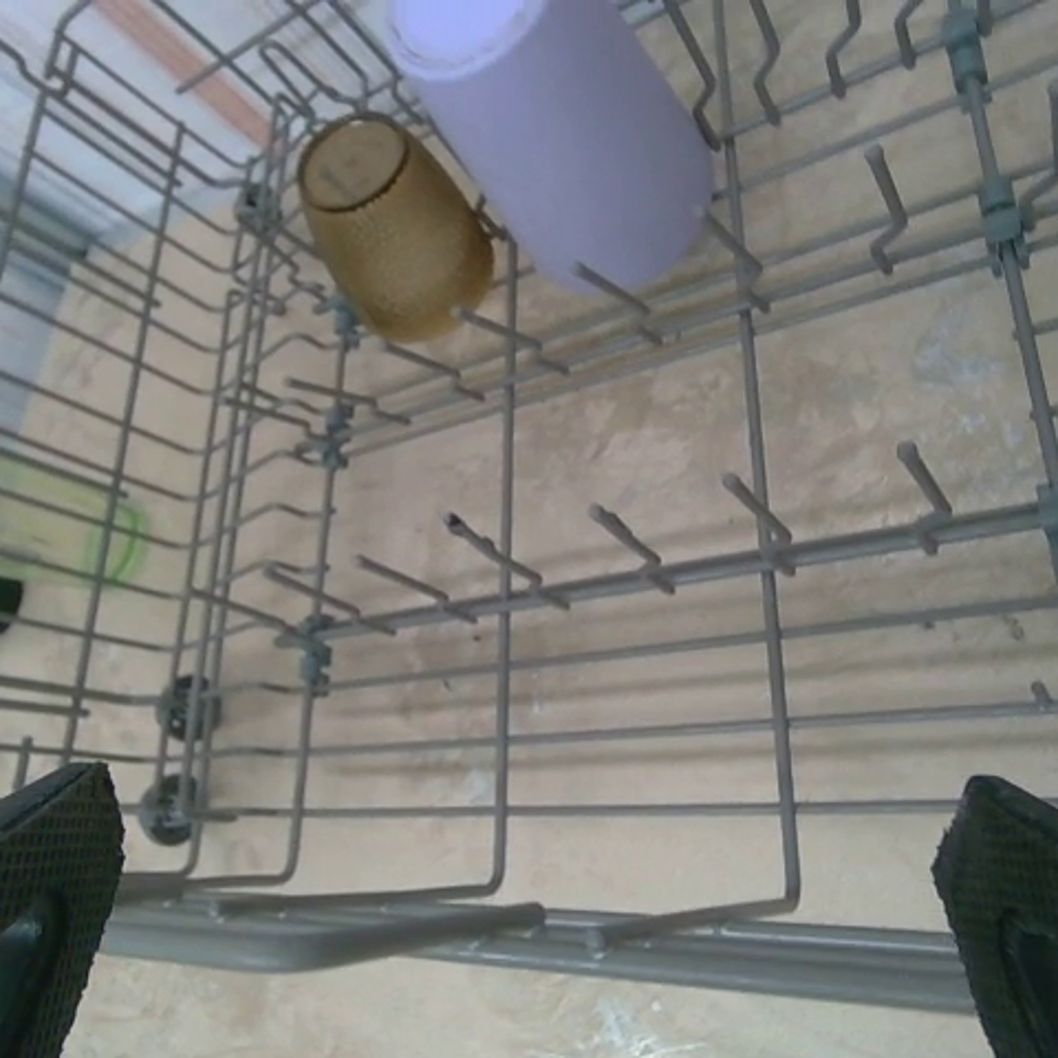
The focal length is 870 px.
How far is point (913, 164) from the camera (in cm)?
34.7
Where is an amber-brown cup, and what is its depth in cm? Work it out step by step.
Pixel: (400, 236)
Edges: (324, 129), (458, 323)
Apparent span = sqrt((458 - 324)^2 + (323 - 129)^2) = 236 px
Physical span ≈ 9.5 cm
Depth = focal length * physical span / apparent span = 870 * 9.5 / 236 = 35.0 cm
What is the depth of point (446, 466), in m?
0.442
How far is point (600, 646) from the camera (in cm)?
36.0
